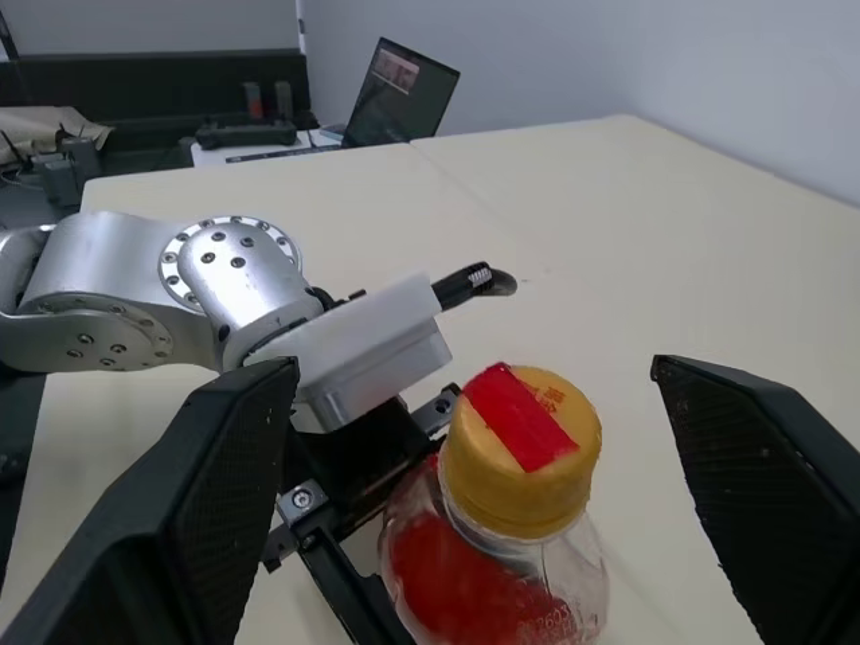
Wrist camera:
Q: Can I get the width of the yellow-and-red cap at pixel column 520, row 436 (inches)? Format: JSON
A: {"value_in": 1.1}
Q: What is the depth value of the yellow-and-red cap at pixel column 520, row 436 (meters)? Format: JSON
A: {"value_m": 0.099}
